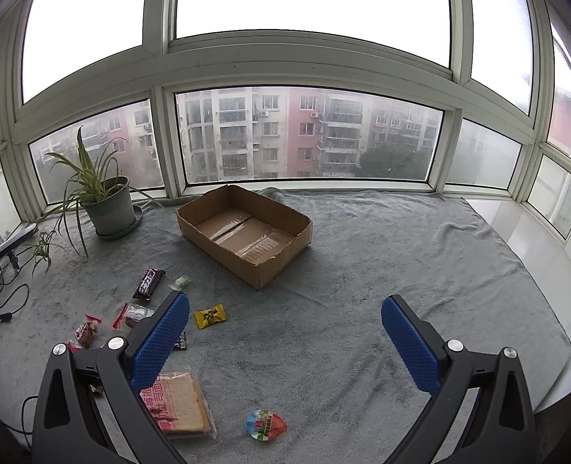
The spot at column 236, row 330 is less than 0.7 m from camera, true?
Yes.

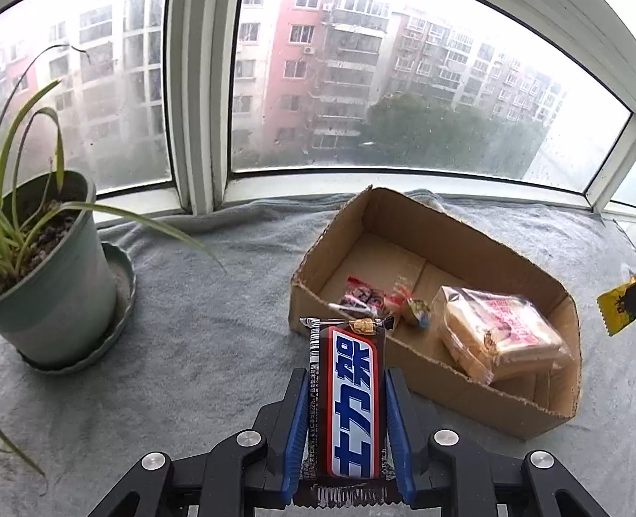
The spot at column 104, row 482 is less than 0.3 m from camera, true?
Yes.

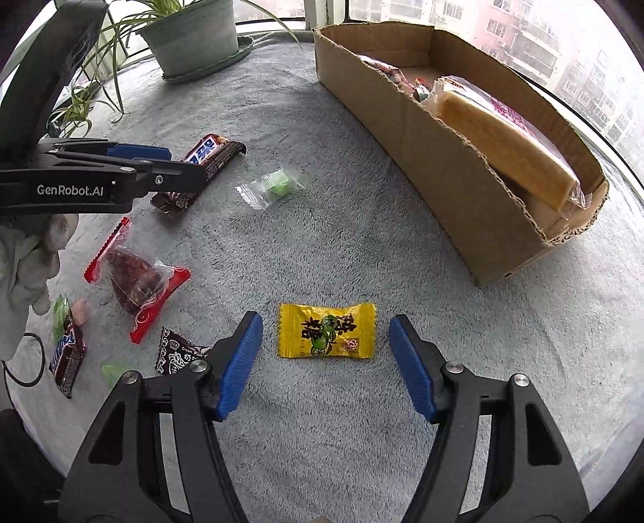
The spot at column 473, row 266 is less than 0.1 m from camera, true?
No.

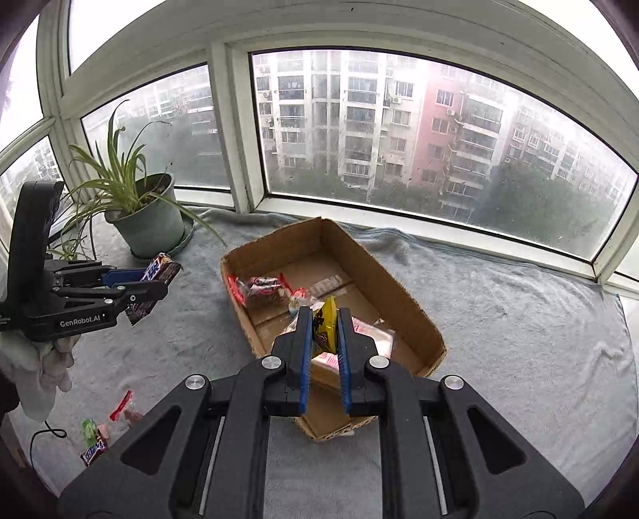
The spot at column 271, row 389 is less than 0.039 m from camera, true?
No.

